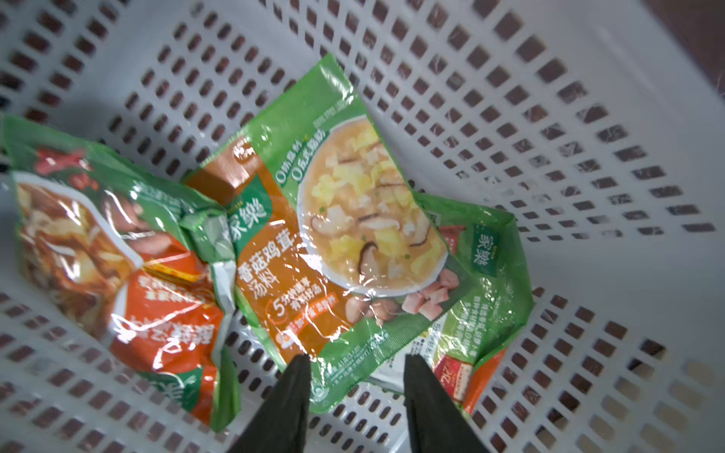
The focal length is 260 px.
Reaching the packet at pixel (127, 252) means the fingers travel 12 centimetres left, 1 centimetre up and 5 centimetres forward.
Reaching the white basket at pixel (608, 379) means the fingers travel 12 centimetres right, 3 centimetres down and 2 centimetres forward.
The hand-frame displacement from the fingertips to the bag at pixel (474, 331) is 8 centimetres right, 5 centimetres down and 6 centimetres forward.
